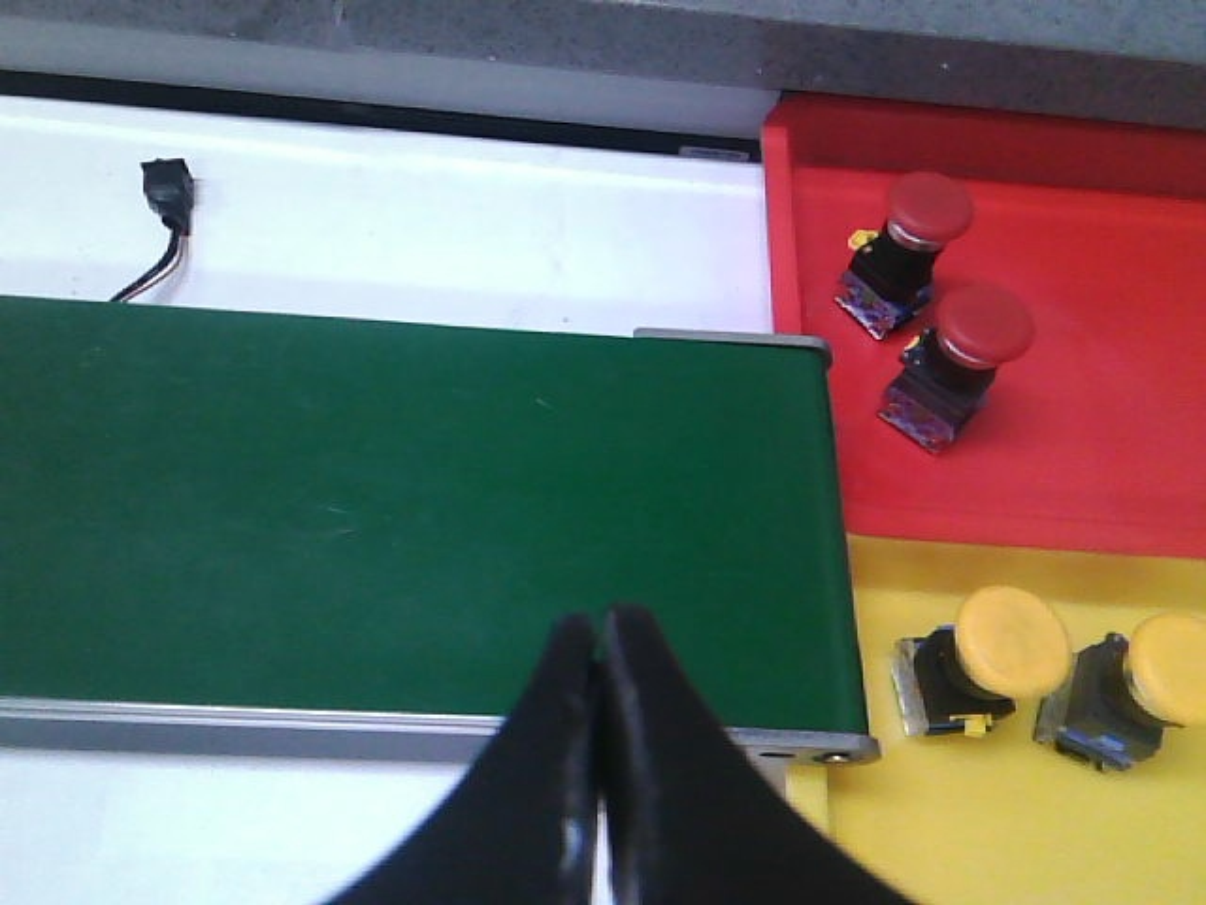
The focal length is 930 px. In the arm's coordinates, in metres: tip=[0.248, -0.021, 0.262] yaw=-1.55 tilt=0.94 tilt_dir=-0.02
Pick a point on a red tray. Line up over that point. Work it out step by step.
Red tray: pixel (1082, 457)
Spot straight below the gripper: below the picture
Error right in the picture ≈ 0.226 m
Error up in the picture ≈ 0.183 m
Picture right, in the arm's axes = (cos(yaw), sin(yaw)) = (cos(-1.55), sin(-1.55)) = (0.021, -1.000)
Picture up, in the arm's axes = (-sin(yaw), cos(yaw)) = (1.000, 0.021)
Move = error right × picture right + error up × picture up = 0.226 × (0.021, -1.000) + 0.183 × (1.000, 0.021) = (0.188, -0.222) m
Goal = tip + move = (0.248, -0.021) + (0.188, -0.222) = (0.436, -0.243) m
Distance to move = √(0.188² + (-0.222)²) = 0.291 m
Lined up before moving (within 0.02 m)? 0.291 ≥ 0.02, so no
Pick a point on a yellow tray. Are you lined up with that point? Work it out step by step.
Yellow tray: pixel (994, 819)
Spot straight below the gripper: below the picture
Error right in the picture ≈ 0.150 m
Error up in the picture ≈ 0.031 m
Picture right, in the arm's axes = (cos(yaw), sin(yaw)) = (cos(-1.55), sin(-1.55)) = (0.021, -1.000)
Picture up, in the arm's axes = (-sin(yaw), cos(yaw)) = (1.000, 0.021)
Move = error right × picture right + error up × picture up = 0.150 × (0.021, -1.000) + 0.031 × (1.000, 0.021) = (0.034, -0.149) m
Goal = tip + move = (0.248, -0.021) + (0.034, -0.149) = (0.282, -0.170) m
Distance to move = √(0.034² + (-0.149)²) = 0.153 m
Lined up (within 0.02 m)? 0.153 ≥ 0.02, so no
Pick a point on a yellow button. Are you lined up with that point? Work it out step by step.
Yellow button: pixel (1010, 640)
Spot straight below the gripper: below the picture
Error right in the picture ≈ 0.136 m
Error up in the picture ≈ 0.070 m
Picture right, in the arm's axes = (cos(yaw), sin(yaw)) = (cos(-1.55), sin(-1.55)) = (0.021, -1.000)
Picture up, in the arm's axes = (-sin(yaw), cos(yaw)) = (1.000, 0.021)
Move = error right × picture right + error up × picture up = 0.136 × (0.021, -1.000) + 0.070 × (1.000, 0.021) = (0.073, -0.135) m
Goal = tip + move = (0.248, -0.021) + (0.073, -0.135) = (0.321, -0.156) m
Distance to move = √(0.073² + (-0.135)²) = 0.153 m
Lined up (within 0.02 m)? 0.153 ≥ 0.02, so no
